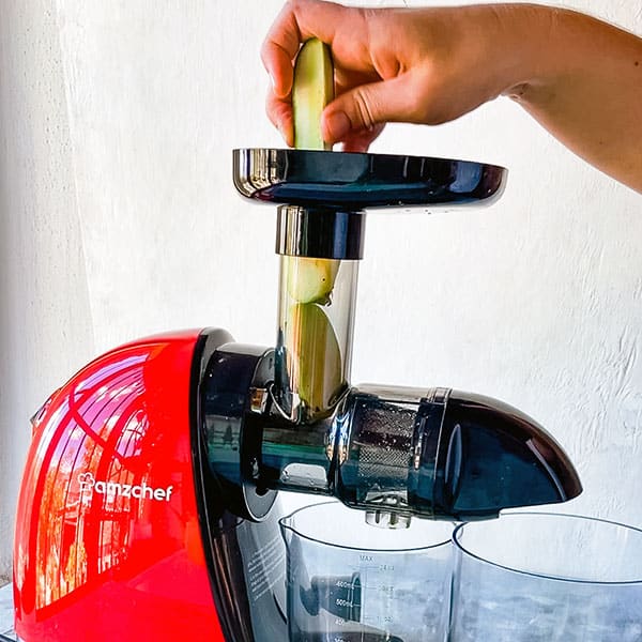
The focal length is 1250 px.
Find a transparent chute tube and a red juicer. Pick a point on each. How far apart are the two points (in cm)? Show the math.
Transparent chute tube: pixel (314, 336), depth ≈ 81.9 cm
Red juicer: pixel (254, 436), depth ≈ 81.5 cm
Gap across the image ≈ 7.6 cm
Depth gap = 81.9 - 81.5 = 0.4 cm
Total distance = sqrt(gap across the image^2 + depth gap^2) = sqrt(7.6^2 + 0.4^2) = 7.6 cm
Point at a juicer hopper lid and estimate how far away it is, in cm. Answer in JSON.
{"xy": [362, 179], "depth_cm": 73.3}
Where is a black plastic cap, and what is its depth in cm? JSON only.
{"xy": [497, 460], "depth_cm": 76.3}
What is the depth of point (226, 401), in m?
0.811
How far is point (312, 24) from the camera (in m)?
0.809
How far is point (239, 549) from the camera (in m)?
0.842
